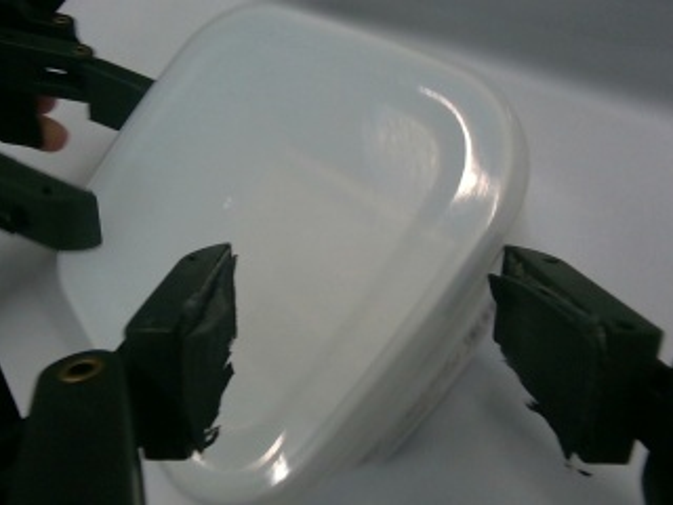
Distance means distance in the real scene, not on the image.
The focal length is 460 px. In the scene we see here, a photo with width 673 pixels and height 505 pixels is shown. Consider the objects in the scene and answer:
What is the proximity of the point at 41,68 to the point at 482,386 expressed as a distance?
0.197 metres

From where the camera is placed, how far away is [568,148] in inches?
6.08

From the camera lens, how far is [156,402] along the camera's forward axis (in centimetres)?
6.4

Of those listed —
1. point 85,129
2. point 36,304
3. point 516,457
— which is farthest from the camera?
point 85,129

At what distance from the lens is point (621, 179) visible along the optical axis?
5.65 inches

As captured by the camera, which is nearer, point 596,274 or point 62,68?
point 596,274

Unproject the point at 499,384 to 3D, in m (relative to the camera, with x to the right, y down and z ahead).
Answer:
(0.049, 0.039, 0.137)

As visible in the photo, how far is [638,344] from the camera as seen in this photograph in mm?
66

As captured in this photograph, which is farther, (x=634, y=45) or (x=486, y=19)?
(x=486, y=19)

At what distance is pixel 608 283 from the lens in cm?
13.5

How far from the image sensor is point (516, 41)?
0.179 meters

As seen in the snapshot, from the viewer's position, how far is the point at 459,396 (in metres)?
0.141

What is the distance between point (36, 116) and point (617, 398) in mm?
226

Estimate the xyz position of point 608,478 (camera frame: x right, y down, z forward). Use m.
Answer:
(0.065, 0.054, 0.110)

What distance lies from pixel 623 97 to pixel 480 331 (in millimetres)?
92

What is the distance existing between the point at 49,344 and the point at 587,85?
0.269 metres

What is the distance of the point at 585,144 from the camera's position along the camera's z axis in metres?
0.152

